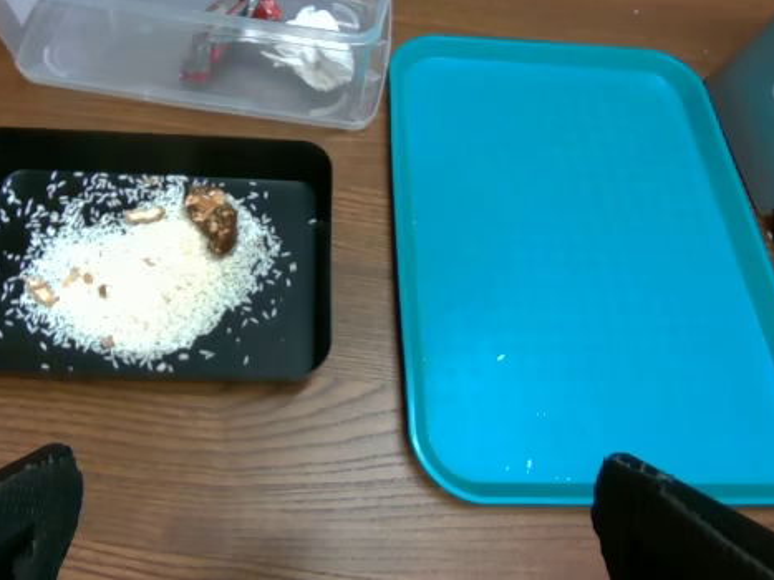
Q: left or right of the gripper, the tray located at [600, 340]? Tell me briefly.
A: Should be right.
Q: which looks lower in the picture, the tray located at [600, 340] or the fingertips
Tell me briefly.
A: In the picture, the fingertips appear lower than the tray located at [600, 340].
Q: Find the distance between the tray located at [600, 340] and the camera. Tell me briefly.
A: I'd say 0.403 metres.
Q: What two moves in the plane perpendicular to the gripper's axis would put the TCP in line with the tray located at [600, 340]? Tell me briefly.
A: Move 0.196 metres right and 0.144 metres down.
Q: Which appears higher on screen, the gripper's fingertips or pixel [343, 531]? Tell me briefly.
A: In the frame, the gripper's fingertips appear higher than pixel [343, 531].
